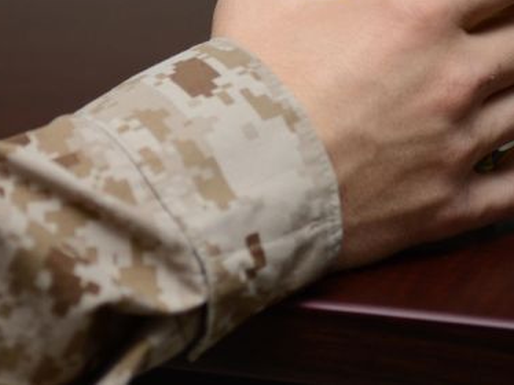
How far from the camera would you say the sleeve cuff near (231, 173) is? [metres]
about 0.699 m
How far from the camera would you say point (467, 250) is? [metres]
about 0.737 m
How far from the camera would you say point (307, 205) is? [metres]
about 0.700 m
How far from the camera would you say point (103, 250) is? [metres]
about 0.685 m
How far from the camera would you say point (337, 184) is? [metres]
about 0.705 m
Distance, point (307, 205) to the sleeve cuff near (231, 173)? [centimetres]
about 3.0 cm
